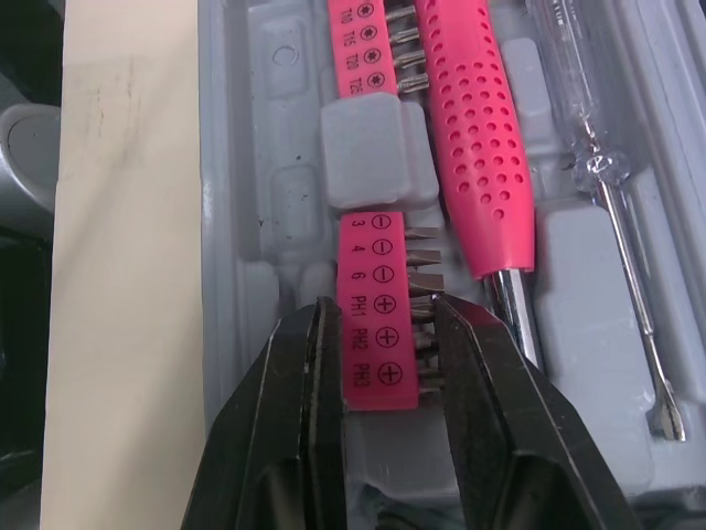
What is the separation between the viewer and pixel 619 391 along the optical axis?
0.093 m

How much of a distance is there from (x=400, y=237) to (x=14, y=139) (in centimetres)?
39.6

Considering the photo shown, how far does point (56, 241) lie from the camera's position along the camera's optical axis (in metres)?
0.138

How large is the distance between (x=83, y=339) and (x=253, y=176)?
0.072m

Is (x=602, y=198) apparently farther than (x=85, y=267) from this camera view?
No

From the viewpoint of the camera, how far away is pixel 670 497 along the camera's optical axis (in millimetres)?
93

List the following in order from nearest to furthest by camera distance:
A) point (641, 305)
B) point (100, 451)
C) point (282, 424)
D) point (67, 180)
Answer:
point (282, 424) → point (641, 305) → point (100, 451) → point (67, 180)

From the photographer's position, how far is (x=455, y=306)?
90 mm

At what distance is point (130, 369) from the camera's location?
12.5 centimetres

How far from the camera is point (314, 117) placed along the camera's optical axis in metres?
0.128

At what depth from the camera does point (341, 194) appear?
0.354 ft

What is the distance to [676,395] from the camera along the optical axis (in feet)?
0.313

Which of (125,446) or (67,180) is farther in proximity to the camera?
(67,180)

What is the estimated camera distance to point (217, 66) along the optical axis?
11.7 centimetres

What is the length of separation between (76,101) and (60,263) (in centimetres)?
6.0

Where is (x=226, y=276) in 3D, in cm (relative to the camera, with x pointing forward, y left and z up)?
(10.6, 3.1, -0.2)

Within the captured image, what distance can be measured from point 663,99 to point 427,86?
58 mm

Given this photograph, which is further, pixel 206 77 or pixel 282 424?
pixel 206 77

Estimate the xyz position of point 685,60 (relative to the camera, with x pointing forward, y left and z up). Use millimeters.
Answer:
(106, -82, 51)

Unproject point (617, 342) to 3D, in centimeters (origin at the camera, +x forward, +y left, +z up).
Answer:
(9.6, -5.9, -1.7)

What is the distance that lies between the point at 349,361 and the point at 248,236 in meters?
0.045

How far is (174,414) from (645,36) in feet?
0.527

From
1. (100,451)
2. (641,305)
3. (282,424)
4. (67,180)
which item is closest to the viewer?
(282,424)
